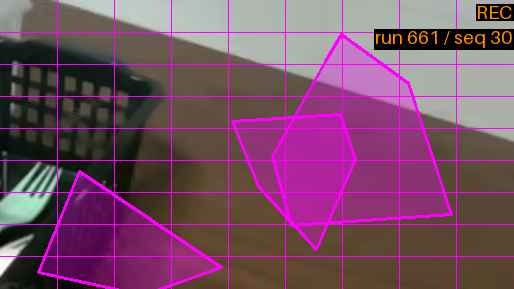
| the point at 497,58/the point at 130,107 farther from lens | The point at 497,58. |
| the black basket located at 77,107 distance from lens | 0.36 m. |
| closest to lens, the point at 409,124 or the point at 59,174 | The point at 59,174. |
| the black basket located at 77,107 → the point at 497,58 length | 0.43 m. |
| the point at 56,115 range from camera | 0.36 m. |
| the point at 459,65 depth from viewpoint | 0.57 m. |
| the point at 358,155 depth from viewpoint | 0.50 m. |
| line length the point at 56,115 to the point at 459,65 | 0.42 m. |
